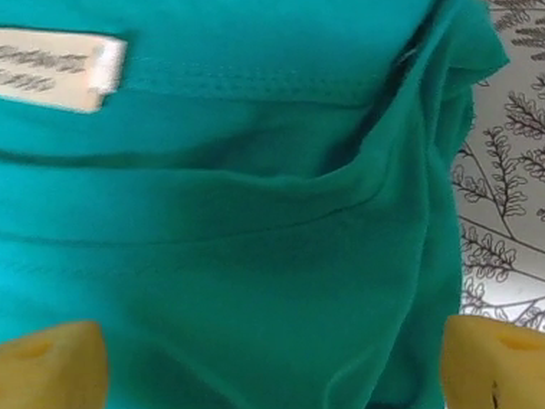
Say how far the tool tip is from the cloth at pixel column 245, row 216. [inches] Digits only.
1.0
In the left-right direction, how far is the white care label from the fingers, in inches? Digits only. Use signs: + is right.
-1.9
What vertical offset, in the gripper frame, lies between the white care label and the gripper's approach axis, in inches? Digits only. Use signs: + is down.
-1.4
